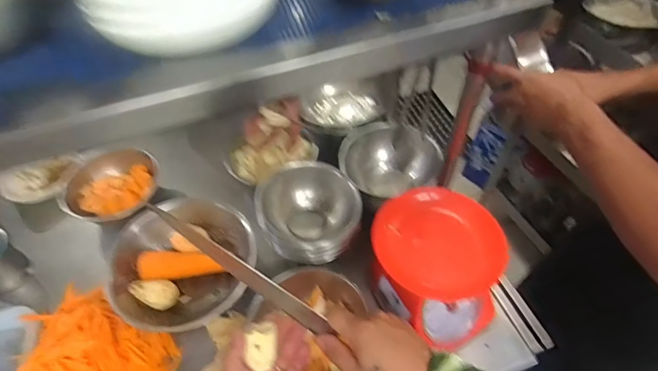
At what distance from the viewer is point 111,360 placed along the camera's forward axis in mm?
538

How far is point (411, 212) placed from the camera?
534 millimetres

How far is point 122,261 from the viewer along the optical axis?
25.71 inches

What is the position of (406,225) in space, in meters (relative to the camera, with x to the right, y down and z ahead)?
(0.104, 0.054, 0.528)

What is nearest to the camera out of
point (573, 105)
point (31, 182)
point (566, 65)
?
point (573, 105)

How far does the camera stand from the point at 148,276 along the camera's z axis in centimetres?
63.0

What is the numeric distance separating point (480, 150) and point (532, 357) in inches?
47.86

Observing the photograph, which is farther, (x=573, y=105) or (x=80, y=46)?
(x=573, y=105)

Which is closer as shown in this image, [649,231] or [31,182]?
[649,231]

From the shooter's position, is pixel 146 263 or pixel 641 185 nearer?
pixel 641 185

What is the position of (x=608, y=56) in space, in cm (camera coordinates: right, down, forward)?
(65.1, -29.9, 93.7)

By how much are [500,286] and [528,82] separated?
1.057 feet

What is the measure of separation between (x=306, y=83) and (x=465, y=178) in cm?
116.0

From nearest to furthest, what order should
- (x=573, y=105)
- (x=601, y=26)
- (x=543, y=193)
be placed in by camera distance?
(x=573, y=105) < (x=601, y=26) < (x=543, y=193)

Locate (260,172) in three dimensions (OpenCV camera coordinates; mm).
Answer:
(-134, -25, 764)

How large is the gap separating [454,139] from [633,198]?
0.211 meters

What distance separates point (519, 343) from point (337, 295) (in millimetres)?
280

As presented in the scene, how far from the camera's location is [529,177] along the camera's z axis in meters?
1.367

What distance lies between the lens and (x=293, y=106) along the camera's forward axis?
0.705m

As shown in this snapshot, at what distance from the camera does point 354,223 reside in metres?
0.616

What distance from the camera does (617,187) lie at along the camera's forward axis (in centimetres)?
43.4

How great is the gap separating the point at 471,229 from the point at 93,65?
470mm

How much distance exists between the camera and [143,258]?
0.634 m
